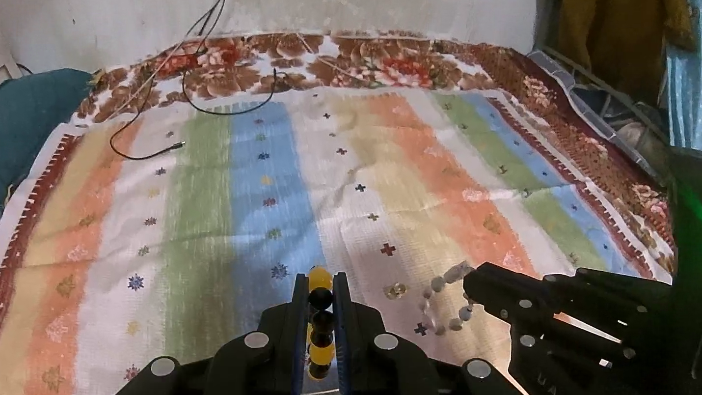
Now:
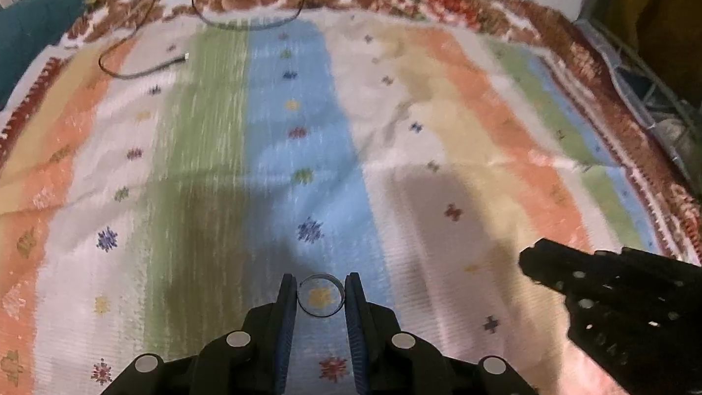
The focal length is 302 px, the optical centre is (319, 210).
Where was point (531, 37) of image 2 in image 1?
[483, 81]
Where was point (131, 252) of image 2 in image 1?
[155, 290]
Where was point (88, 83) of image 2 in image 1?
[104, 162]
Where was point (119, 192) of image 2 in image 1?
[141, 249]
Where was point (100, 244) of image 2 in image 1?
[130, 285]
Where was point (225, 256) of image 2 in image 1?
[221, 291]
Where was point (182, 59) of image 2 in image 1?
[180, 145]
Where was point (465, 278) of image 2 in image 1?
[397, 296]
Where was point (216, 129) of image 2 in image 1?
[210, 203]
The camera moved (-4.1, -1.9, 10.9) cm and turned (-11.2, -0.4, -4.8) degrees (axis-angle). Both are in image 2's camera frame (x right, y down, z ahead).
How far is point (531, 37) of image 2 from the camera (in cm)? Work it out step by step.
In image 1: (483, 81)
Lens distortion: too large to triangulate
Estimated depth ≈ 60.4 cm
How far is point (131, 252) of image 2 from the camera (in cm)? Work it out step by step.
In image 1: (155, 290)
Lens distortion: too large to triangulate
Estimated depth ≈ 22.2 cm
